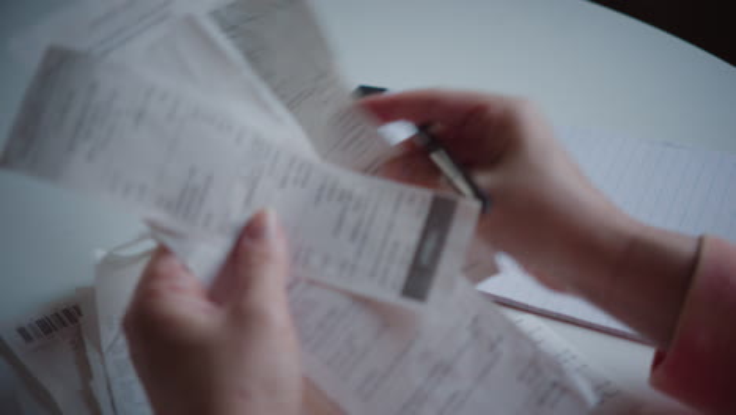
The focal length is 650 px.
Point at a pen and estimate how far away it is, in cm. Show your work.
Pixel: (439, 156)
Edge pixels: (359, 85), (489, 206)
Span in the image = √((489 - 359)² + (206 - 85)²) = 178 px
Actual span ≈ 9.5 cm
Depth = focal length · actual span / span in the image = 650 · 9.5 / 178 = 34.7 cm
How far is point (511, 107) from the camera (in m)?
0.353
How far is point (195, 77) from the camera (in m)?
0.311
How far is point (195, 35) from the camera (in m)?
0.318
